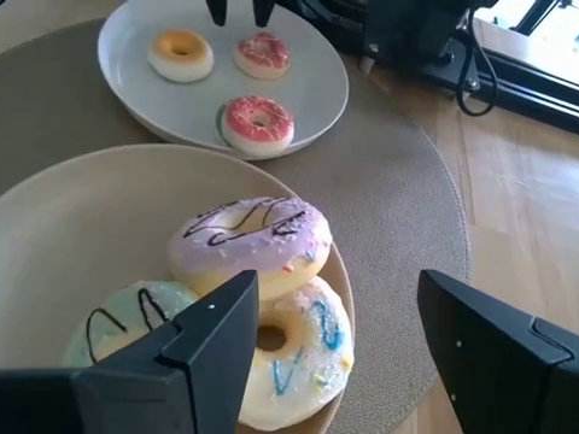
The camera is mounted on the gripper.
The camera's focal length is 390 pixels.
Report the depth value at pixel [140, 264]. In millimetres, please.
230
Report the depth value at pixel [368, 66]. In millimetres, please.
386
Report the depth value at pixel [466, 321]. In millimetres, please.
78
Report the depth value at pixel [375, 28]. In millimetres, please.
392
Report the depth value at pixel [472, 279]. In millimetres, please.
286
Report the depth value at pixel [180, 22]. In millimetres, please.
348
